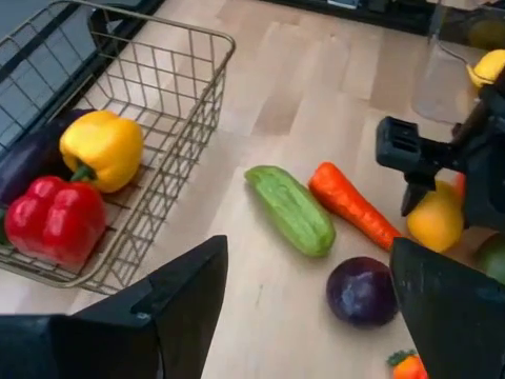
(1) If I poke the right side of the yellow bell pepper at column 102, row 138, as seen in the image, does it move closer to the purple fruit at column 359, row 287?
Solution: No
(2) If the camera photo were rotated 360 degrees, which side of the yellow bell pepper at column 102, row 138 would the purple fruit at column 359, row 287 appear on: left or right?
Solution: Right
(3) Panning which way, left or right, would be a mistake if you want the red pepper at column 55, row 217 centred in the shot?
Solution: Right
